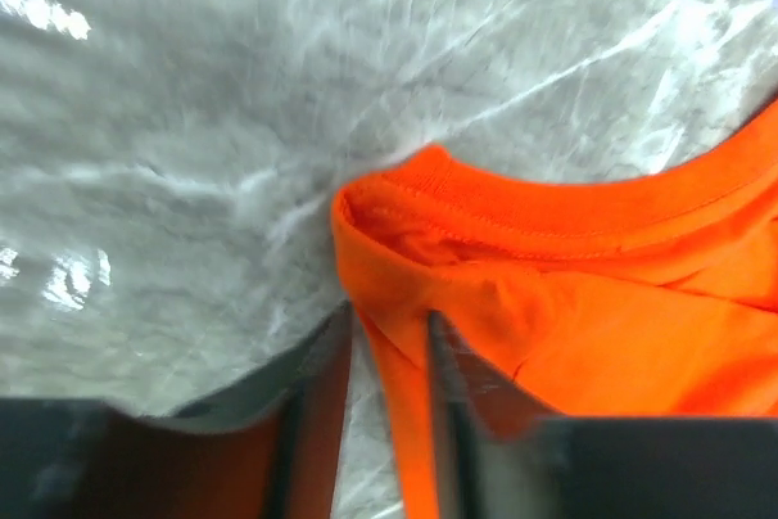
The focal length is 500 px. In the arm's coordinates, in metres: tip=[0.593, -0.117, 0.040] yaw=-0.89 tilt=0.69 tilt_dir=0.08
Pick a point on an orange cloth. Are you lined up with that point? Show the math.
Orange cloth: at (663, 293)
Spot straight below the gripper: (374, 303)
Gap right in the image ≈ 0.125 m
Gap up in the image ≈ -0.015 m
Image right, in the arm's axes = (cos(yaw), sin(yaw)) = (cos(-0.89), sin(-0.89)) = (0.629, -0.777)
Image up, in the arm's axes = (-sin(yaw), cos(yaw)) = (0.777, 0.629)
Move = gap right * image right + gap up * image up = 0.125 * (0.629, -0.777) + (-0.015) * (0.777, 0.629) = (0.067, -0.107) m
Target = tip + move = (0.593, -0.117) + (0.067, -0.107) = (0.660, -0.224) m
Distance to move = sqrt(0.067^2 + (-0.107)^2) = 0.126 m
Lined up (within 0.02 m)? 0.126 >= 0.02, so no
